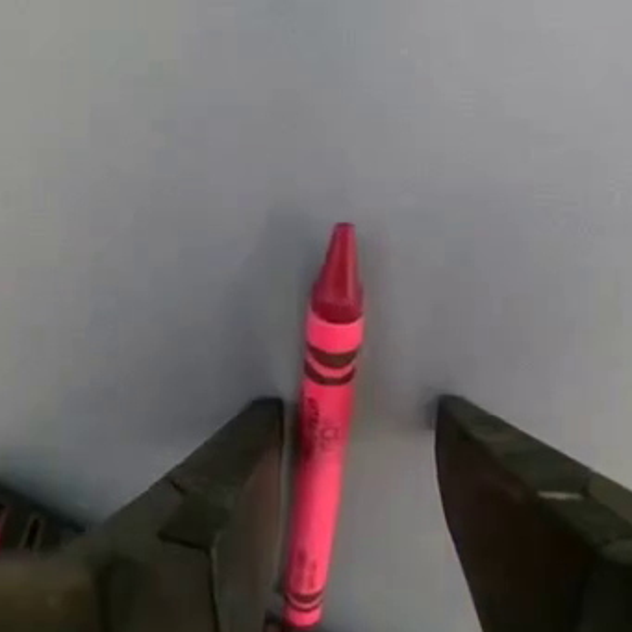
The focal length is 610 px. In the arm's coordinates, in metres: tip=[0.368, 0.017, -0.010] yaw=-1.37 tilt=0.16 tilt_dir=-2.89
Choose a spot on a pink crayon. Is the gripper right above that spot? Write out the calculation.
Pink crayon: pixel (325, 427)
Going straight down, the gripper lands at: (353, 435)
Error right in the image ≈ -0.005 m
Error up in the image ≈ 0.009 m
Image right, in the arm's axes = (cos(yaw), sin(yaw)) = (cos(-1.37), sin(-1.37)) = (0.199, -0.980)
Image up, in the arm's axes = (-sin(yaw), cos(yaw)) = (0.980, 0.199)
Move = error right × image right + error up × image up = -0.005 × (0.199, -0.980) + 0.009 × (0.980, 0.199) = (0.008, 0.007) m
New position = tip + move = (0.368, 0.017) + (0.008, 0.007) = (0.376, 0.024) m
Distance to move = √(0.008² + 0.007²) = 0.011 m
Lined up (within 0.02 m)? 0.011 < 0.02, so yes
